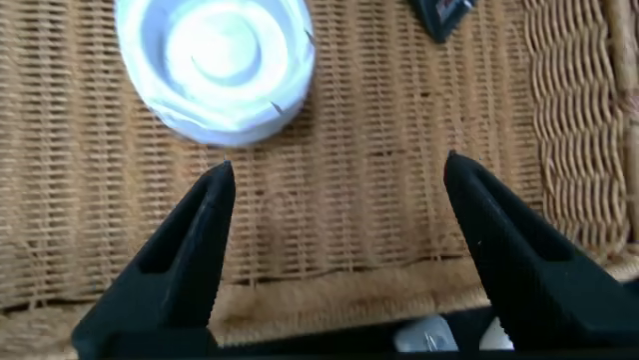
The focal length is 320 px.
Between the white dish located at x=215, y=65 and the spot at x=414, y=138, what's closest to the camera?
the white dish located at x=215, y=65
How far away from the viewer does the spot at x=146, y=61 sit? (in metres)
0.156 metres
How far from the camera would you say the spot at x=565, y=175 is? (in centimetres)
21.7 centimetres
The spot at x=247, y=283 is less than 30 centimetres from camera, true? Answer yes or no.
yes
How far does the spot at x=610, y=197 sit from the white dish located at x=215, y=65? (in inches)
9.6 inches
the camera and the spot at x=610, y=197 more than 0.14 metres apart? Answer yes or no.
yes
